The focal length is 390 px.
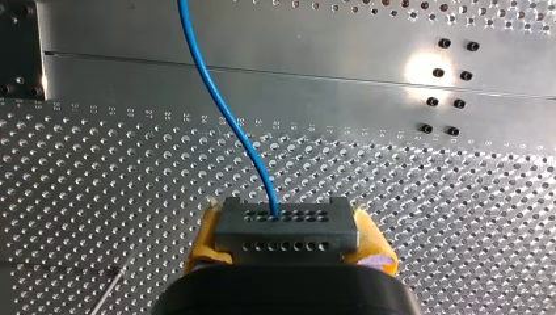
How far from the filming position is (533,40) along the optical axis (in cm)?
41.2

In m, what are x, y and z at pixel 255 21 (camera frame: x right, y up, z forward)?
(-0.025, 0.150, 0.404)

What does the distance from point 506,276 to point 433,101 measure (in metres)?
0.251

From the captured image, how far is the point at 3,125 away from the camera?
0.435 meters

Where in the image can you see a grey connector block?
(286, 230)

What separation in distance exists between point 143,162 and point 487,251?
42.8 centimetres

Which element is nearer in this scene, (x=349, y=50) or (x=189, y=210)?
(x=349, y=50)

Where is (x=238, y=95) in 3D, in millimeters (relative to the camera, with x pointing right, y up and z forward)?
(-45, 80, 428)

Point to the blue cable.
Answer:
(223, 112)

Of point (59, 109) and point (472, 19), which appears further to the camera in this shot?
point (59, 109)

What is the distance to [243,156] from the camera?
450mm

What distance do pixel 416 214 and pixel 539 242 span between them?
16.0 cm

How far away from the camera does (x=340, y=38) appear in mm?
410

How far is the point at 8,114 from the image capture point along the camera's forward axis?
17.01 inches

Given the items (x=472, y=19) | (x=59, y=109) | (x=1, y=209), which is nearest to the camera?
(x=472, y=19)

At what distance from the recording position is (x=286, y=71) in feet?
1.379

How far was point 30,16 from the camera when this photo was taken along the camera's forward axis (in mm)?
397

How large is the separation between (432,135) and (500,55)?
10.6cm

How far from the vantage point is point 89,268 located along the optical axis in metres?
0.492
